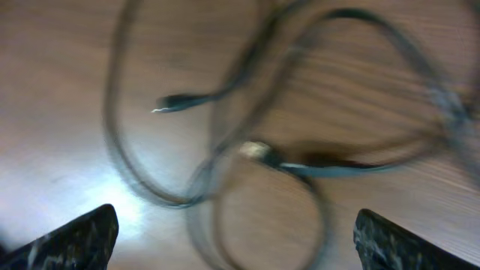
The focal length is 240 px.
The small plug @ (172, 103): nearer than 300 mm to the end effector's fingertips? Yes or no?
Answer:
Yes.
